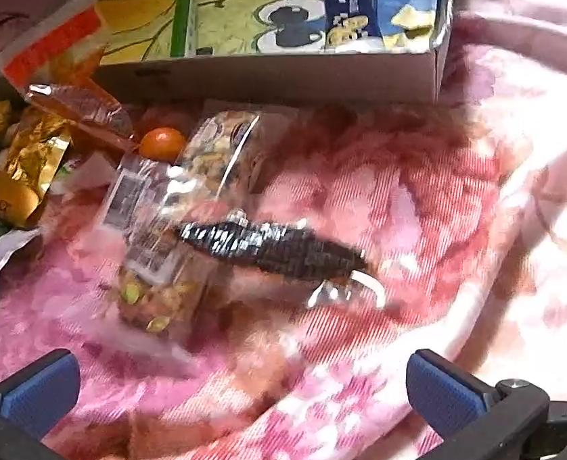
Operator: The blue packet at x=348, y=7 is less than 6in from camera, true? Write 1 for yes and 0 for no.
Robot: 0
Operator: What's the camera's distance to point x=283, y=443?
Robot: 7in
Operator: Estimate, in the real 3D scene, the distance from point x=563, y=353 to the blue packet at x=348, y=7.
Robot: 10in
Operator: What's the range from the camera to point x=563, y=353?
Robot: 7in
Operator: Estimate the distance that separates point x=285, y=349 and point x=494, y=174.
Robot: 5in
